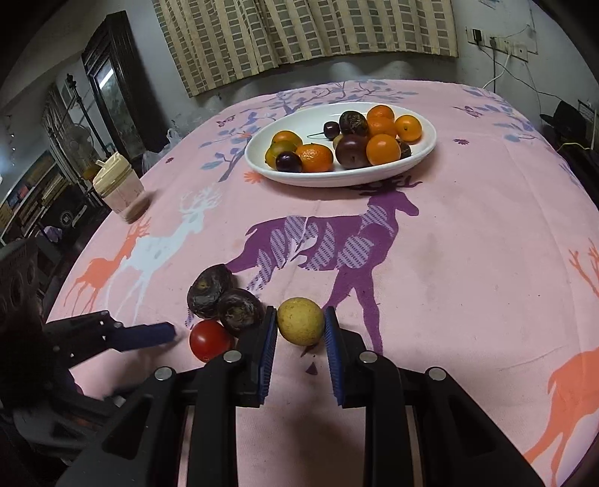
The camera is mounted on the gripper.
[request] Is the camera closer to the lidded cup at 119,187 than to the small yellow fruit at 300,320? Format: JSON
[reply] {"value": false}
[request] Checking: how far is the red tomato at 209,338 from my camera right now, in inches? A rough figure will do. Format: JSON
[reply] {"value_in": 5}
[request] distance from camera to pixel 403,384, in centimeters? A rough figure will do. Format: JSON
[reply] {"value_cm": 7}
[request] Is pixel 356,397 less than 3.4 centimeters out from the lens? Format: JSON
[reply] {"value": false}
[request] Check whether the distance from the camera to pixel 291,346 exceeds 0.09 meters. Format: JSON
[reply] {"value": true}
